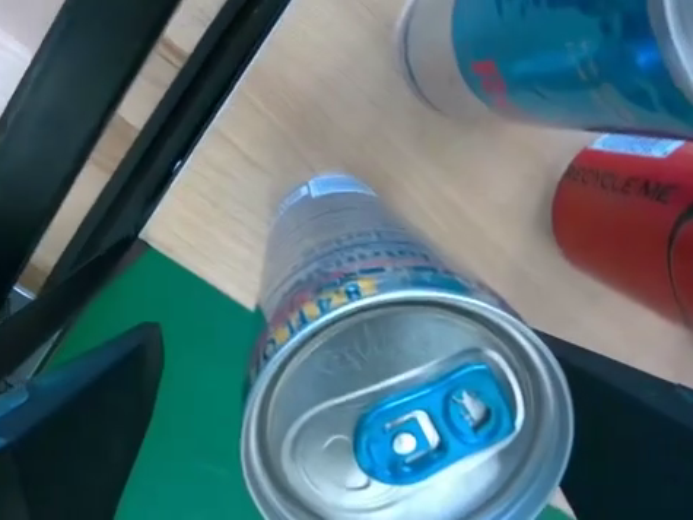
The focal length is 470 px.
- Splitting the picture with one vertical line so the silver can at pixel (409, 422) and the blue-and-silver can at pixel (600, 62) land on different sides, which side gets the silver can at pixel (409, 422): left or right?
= left
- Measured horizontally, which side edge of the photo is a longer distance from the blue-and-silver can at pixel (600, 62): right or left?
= left
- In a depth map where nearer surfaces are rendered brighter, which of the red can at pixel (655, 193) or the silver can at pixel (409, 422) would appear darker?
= the red can
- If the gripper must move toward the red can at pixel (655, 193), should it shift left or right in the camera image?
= right
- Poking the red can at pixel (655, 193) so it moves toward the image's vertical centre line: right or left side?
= right
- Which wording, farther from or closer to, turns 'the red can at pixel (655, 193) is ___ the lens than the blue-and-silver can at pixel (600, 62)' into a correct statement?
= farther from
